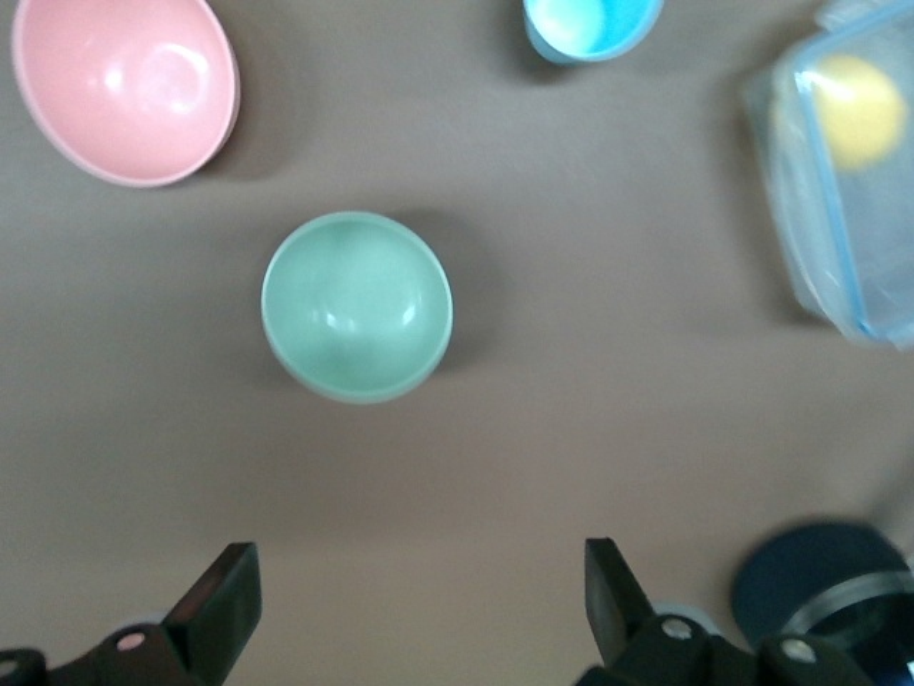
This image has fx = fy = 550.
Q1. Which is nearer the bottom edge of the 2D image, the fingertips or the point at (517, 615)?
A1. the point at (517, 615)

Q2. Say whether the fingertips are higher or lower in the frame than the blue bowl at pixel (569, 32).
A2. lower

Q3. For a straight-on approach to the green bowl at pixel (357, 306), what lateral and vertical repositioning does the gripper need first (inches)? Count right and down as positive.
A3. [-2.6, -2.3]

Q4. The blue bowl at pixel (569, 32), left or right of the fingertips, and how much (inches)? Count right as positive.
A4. 3.4

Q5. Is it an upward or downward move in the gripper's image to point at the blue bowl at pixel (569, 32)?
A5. up

